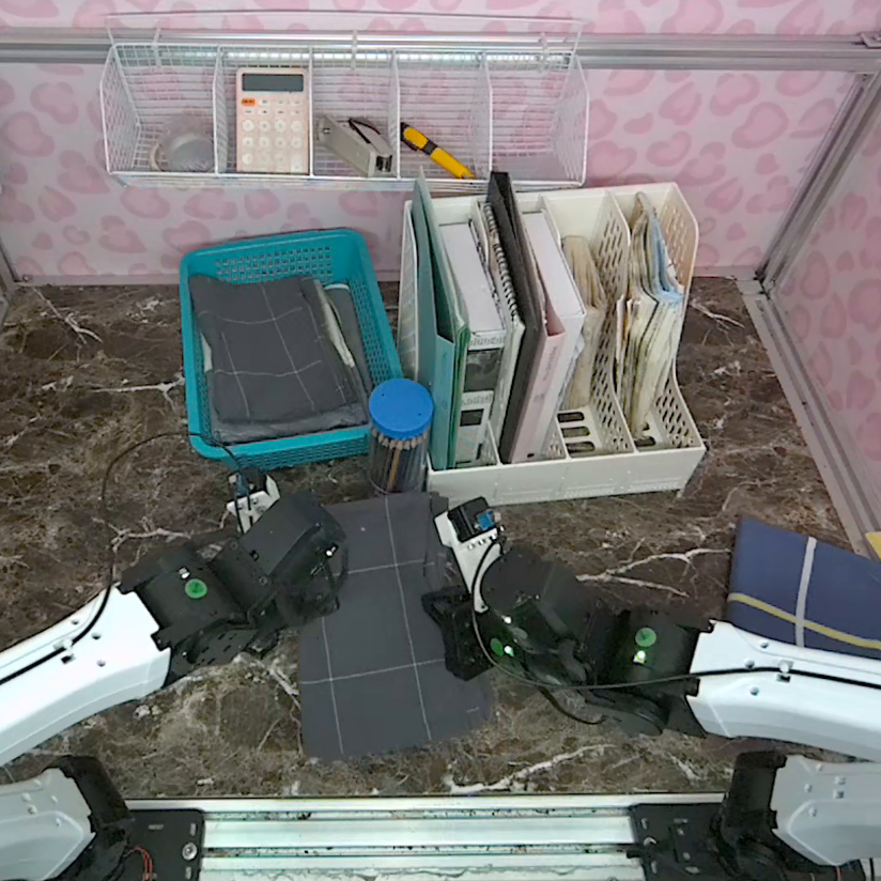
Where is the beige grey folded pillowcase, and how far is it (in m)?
(339, 303), 1.156 m
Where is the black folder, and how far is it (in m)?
(524, 278), 0.803 m
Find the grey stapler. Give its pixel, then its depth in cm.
(344, 140), 103.7 cm
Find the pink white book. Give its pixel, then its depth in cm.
(554, 282), 87.7 cm
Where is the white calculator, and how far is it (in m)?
(273, 107), 0.964 m
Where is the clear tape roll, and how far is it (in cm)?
(191, 154), 99.8 cm
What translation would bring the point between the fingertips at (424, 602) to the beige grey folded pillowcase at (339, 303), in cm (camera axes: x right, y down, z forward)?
-8.9, -31.8, 35.6
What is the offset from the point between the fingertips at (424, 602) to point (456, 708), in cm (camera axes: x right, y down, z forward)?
3.4, 11.6, 2.3
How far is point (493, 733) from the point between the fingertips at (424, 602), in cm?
15.8
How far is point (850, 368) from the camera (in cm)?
110.0
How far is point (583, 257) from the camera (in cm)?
97.7
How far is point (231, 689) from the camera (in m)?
0.850
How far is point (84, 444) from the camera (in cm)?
105.2
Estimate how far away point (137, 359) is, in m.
1.136
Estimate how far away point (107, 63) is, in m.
0.926
